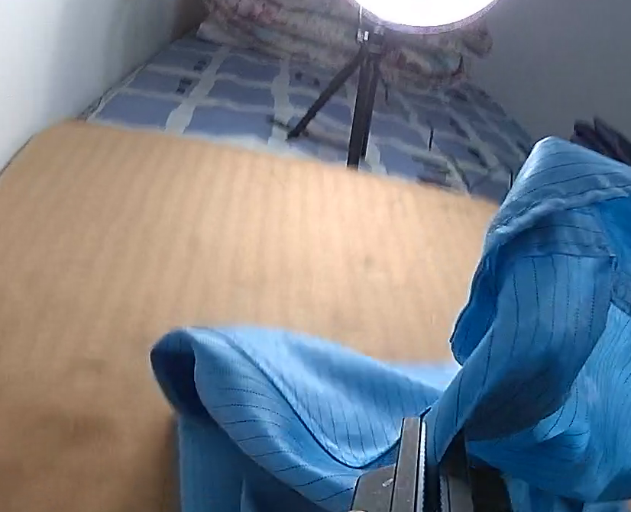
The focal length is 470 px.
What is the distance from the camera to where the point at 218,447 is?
0.689ft

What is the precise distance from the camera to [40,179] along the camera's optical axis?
17.44 inches

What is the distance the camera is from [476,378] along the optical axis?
0.318 feet

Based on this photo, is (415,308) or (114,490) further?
(415,308)

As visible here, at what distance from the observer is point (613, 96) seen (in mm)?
1678

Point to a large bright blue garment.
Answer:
[618,359]

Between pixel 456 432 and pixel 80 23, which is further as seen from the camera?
pixel 80 23

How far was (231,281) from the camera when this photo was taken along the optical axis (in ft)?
1.324

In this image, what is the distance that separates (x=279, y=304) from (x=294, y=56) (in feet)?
2.844

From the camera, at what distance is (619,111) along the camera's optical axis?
1.724 metres

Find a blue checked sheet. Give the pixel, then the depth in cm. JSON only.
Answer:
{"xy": [244, 91], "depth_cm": 84.0}

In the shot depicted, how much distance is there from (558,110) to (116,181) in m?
1.821

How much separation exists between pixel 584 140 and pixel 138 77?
2.536ft

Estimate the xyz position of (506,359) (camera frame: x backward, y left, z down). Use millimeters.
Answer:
(-94, -41, 22)

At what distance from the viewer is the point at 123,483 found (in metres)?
0.239

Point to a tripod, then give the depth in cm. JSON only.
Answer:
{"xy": [364, 101], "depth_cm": 64.2}

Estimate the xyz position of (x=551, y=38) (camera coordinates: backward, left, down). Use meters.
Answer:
(-1.532, -0.852, -0.882)

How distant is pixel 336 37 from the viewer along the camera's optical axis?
1078 millimetres

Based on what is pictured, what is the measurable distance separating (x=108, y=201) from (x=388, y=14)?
0.407 metres

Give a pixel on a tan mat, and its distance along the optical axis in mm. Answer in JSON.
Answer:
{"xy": [45, 305], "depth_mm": 324}
